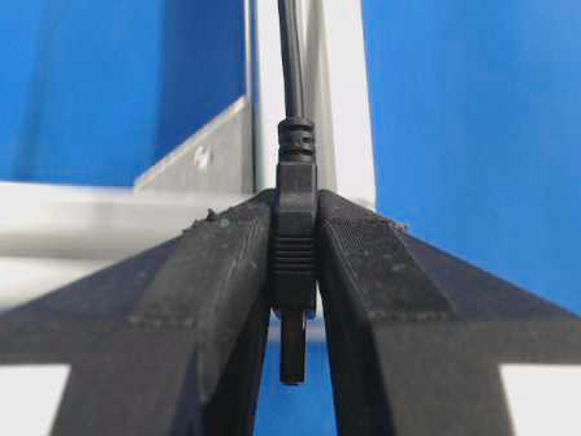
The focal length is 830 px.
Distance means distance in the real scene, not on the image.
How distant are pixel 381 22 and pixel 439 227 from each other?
70 mm

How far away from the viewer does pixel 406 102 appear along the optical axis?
0.252 m

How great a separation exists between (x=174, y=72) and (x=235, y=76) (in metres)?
0.018

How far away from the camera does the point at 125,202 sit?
0.191 m

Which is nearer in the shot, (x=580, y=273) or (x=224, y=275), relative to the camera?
(x=224, y=275)

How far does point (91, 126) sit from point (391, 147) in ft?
0.285

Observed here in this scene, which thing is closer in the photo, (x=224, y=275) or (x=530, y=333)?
(x=530, y=333)

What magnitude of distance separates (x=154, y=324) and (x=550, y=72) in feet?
0.735

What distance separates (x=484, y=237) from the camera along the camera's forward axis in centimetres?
24.1

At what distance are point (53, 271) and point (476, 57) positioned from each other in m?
0.152

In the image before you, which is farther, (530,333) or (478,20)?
(478,20)

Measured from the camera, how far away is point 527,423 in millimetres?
64

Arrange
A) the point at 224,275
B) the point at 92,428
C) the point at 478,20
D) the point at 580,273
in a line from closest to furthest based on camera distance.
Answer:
the point at 92,428, the point at 224,275, the point at 580,273, the point at 478,20

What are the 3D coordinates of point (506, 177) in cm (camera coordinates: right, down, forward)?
(6.5, -1.2, 25.0)

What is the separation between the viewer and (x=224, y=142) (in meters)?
0.205

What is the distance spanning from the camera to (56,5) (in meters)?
0.237

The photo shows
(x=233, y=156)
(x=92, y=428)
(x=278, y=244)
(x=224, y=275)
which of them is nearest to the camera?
(x=92, y=428)

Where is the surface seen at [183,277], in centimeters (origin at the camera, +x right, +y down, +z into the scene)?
(-1.2, 0.7, 9.3)

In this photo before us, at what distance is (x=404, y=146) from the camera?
0.807 feet

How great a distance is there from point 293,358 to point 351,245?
47mm

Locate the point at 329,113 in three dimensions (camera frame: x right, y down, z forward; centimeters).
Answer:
(1.0, -2.7, 21.1)

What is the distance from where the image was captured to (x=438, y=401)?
0.219ft

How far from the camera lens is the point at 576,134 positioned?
262 mm
